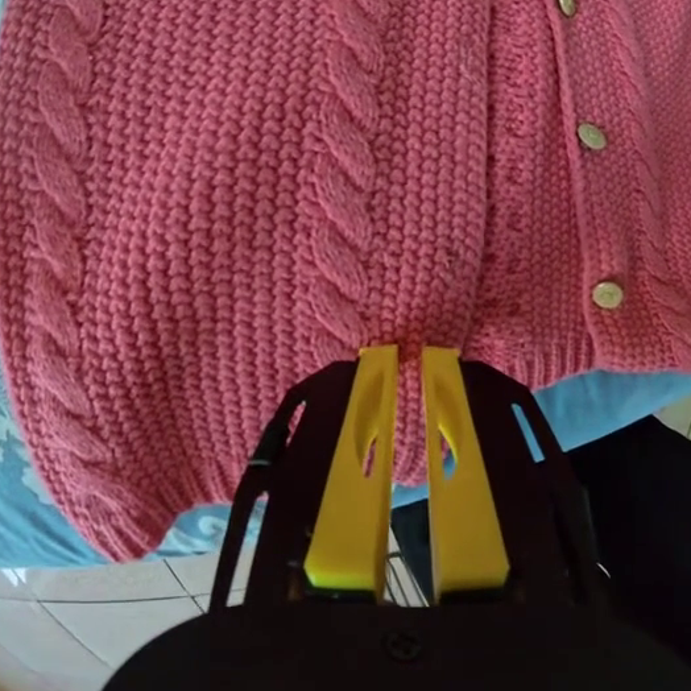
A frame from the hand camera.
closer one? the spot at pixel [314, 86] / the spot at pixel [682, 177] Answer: spot at pixel [314, 86]
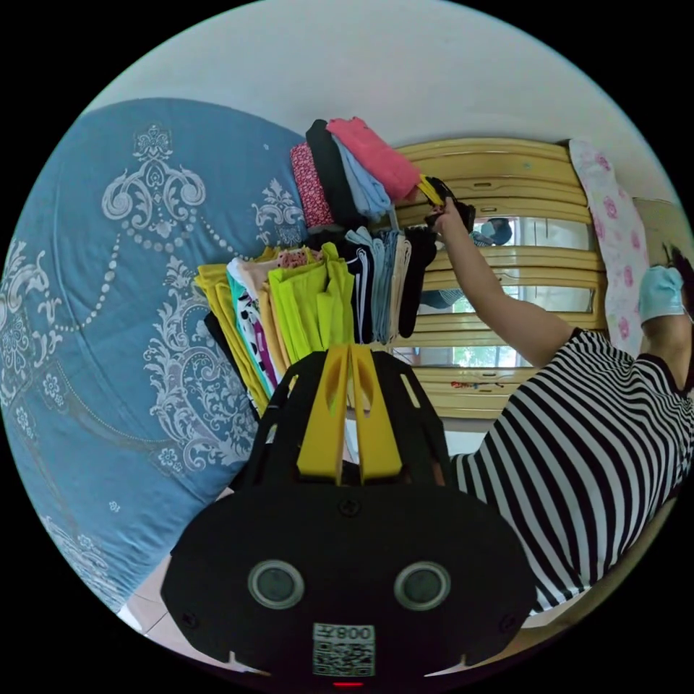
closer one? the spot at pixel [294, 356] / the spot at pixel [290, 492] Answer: spot at pixel [290, 492]
